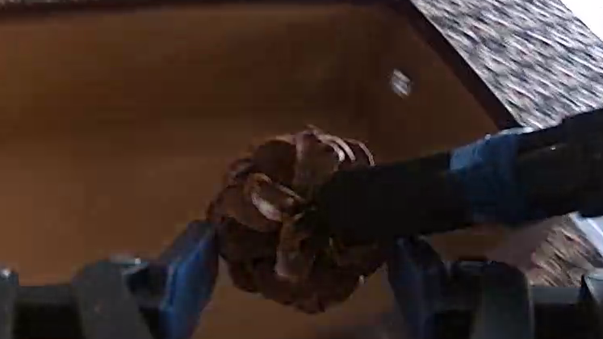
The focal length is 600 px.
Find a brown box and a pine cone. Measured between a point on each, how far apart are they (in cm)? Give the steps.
Brown box: at (68, 135), depth ≈ 36.5 cm
Pine cone: at (274, 251), depth ≈ 13.5 cm
Gap across the image ≈ 15.4 cm
Depth gap = 36.5 - 13.5 = 23.0 cm
Total distance = √(gap across the image² + depth gap²) = √(15.4² + 23.0²) = 27.7 cm
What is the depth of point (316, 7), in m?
0.405
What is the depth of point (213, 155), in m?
0.397
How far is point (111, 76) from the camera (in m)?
0.355
